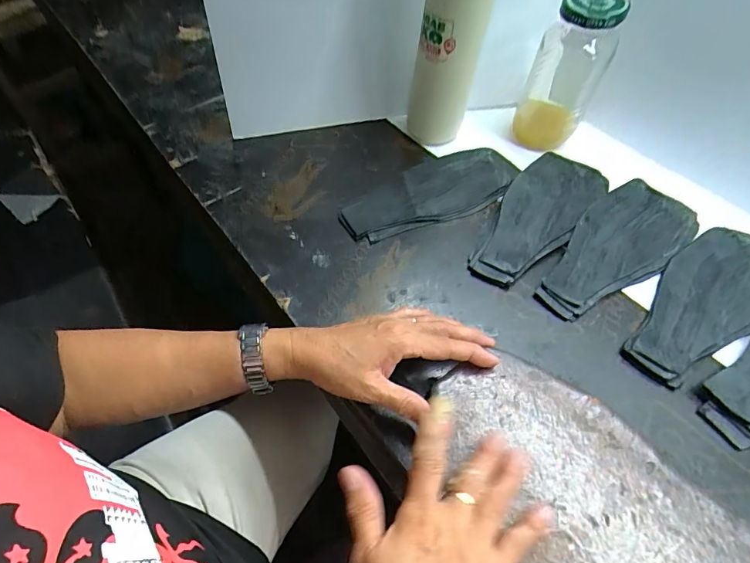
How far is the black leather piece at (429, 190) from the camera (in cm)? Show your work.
Opposite edges: (339, 221), (518, 169)
Actual size ≈ 20.1 cm
Size in pixels = √((518 − 339)² + (221 − 169)²) = 186 px
Focal length ≈ 430 px
Distance from the camera = focal length × actual size ÷ size in pixels = 430 × 20.1 ÷ 186 = 46.5 cm
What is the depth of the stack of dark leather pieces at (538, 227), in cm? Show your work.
Opposite edges: (579, 163), (486, 279)
Actual size ≈ 15.3 cm
Size in pixels = √((579 − 486)² + (279 − 163)²) = 149 px
Distance from the camera = focal length × actual size ÷ size in pixels = 430 × 15.3 ÷ 149 = 44.2 cm
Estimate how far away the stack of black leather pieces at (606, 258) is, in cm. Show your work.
Opposite edges: (553, 311), (671, 197)
Actual size ≈ 15.9 cm
Size in pixels = √((671 − 553)² + (311 − 197)²) = 164 px
Distance from the camera = focal length × actual size ÷ size in pixels = 430 × 15.9 ÷ 164 = 41.7 cm
